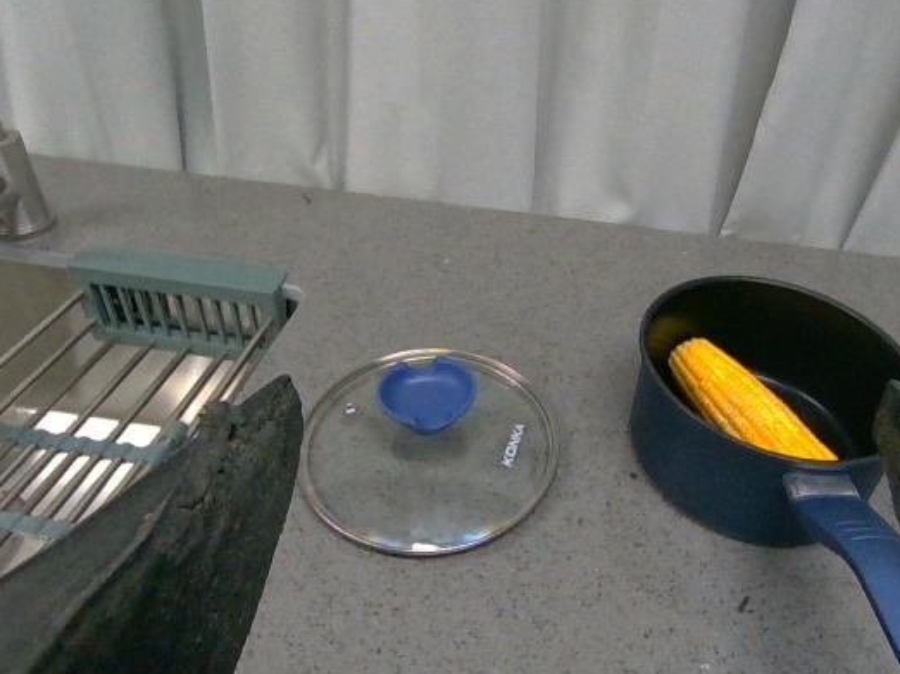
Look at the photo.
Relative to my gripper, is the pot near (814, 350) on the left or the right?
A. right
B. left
A. right
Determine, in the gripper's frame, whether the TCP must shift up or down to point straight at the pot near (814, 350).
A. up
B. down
B. down
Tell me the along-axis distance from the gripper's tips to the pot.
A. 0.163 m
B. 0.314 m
B. 0.314 m
